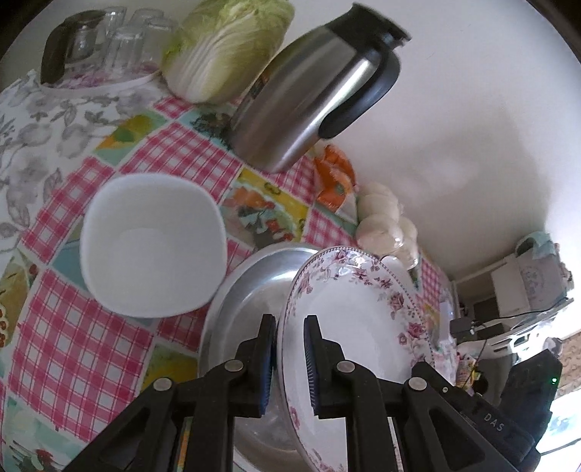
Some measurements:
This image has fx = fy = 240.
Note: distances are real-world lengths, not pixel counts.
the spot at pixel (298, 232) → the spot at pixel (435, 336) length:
0.459 meters.
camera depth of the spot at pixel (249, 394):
0.063 meters.
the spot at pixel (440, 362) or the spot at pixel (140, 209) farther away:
The spot at pixel (440, 362).
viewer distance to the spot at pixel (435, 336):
0.467 meters.
